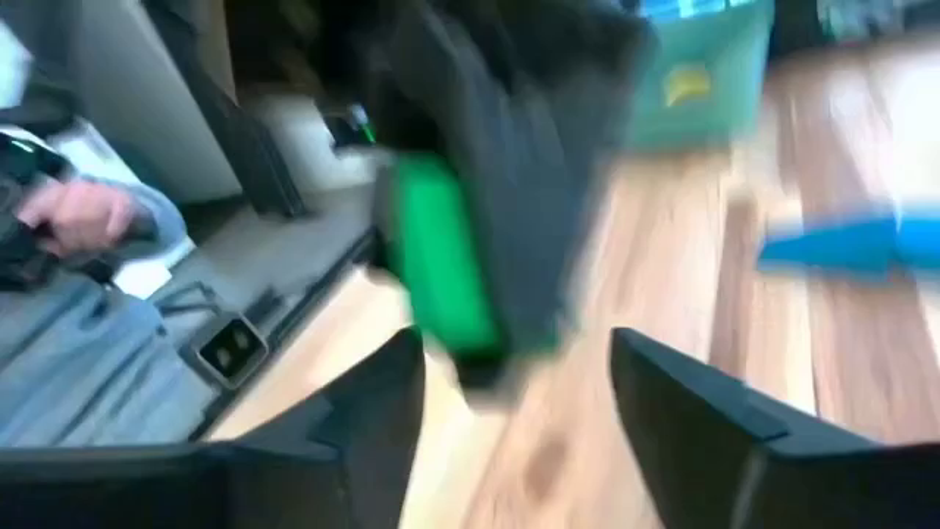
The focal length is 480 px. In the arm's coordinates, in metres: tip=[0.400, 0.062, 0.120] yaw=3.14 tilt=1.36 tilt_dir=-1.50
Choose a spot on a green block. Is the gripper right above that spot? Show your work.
Green block: pixel (438, 272)
Going straight down, the gripper lands at: (525, 348)
Offset right in the picture ~ -0.009 m
Offset up in the picture ~ -0.007 m (measured in the arm's xy plane; from this camera angle, the point appears above the landing spot)
Picture right, in the arm's axes = (cos(yaw), sin(yaw)) = (cos(3.14), sin(3.14)) = (-1.000, 0.002)
Picture up, in the arm's axes = (-sin(yaw), cos(yaw)) = (-0.002, -1.000)
Move = offset right * picture right + offset up * picture up = -0.009 * (-1.000, 0.002) + (-0.007) * (-0.002, -1.000) = (0.009, 0.007) m
Goal = tip + move = (0.400, 0.062) + (0.009, 0.007) = (0.409, 0.069) m
Length of the move = sqrt(0.009**2 + 0.007**2) = 0.011 m
Lined up (within 0.02 m)? 0.011 < 0.02, so yes
